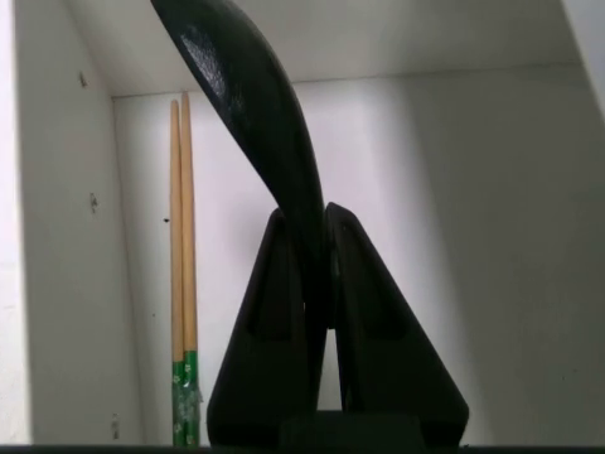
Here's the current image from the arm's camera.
From the viewpoint of this photo, the spot at pixel [255, 361] is 71 millimetres away.
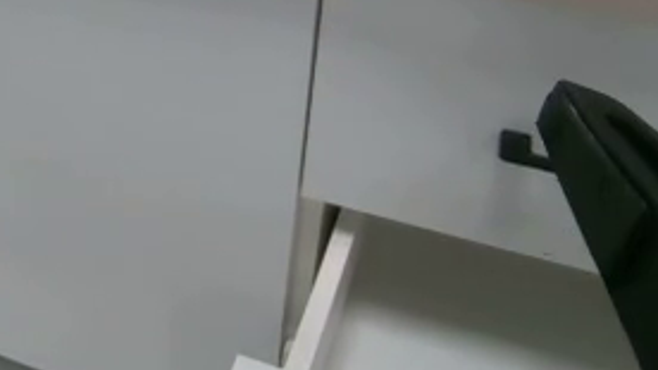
From the viewpoint of this photo, the spot at pixel [399, 58] is 517 millimetres away.
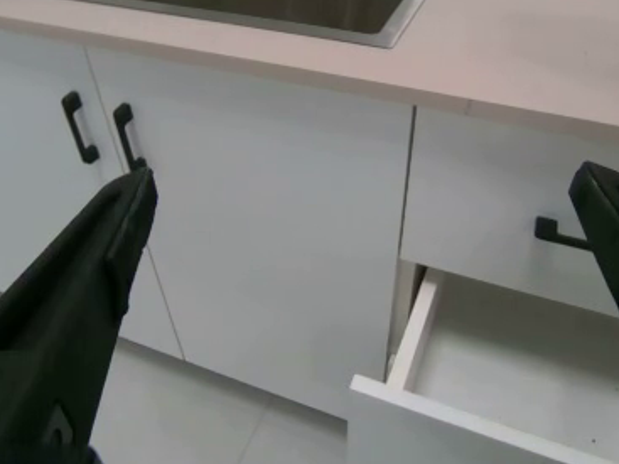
From the viewpoint of this photo, the spot at pixel [172, 169] is 673 millimetres away.
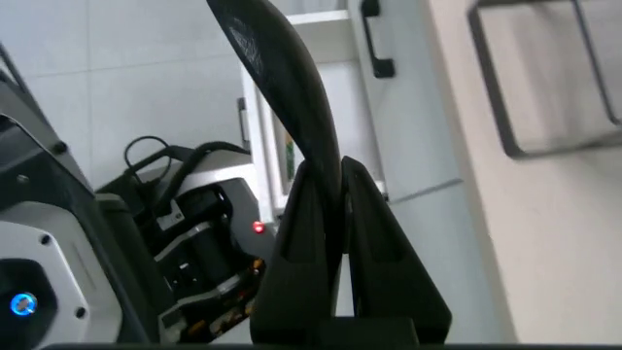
From the viewpoint of this photo, the spot at pixel [417, 115] is 302 millimetres away.
